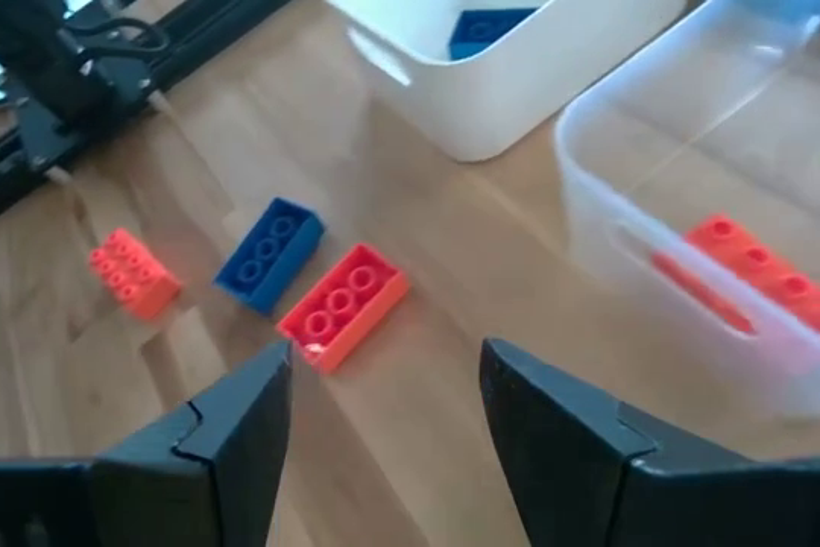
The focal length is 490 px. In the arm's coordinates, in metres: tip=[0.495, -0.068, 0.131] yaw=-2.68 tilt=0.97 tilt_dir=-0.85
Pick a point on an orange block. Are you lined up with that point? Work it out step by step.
Orange block: at (741, 262)
Going straight down, the gripper lands at: (477, 468)
Offset right in the picture ~ 0.118 m
Offset up in the picture ~ 0.066 m
Picture right, in the arm's axes = (cos(yaw), sin(yaw)) = (cos(-2.68), sin(-2.68)) = (-0.895, -0.445)
Picture up, in the arm's axes = (-sin(yaw), cos(yaw)) = (0.445, -0.895)
Move = offset right * picture right + offset up * picture up = 0.118 * (-0.895, -0.445) + 0.066 * (0.445, -0.895) = (-0.076, -0.112) m
New position = tip + move = (0.495, -0.068) + (-0.076, -0.112) = (0.419, -0.180) m
Length of the move = sqrt((-0.076)**2 + (-0.112)**2) = 0.135 m
Lined up (within 0.02 m)? 0.135 >= 0.02, so no
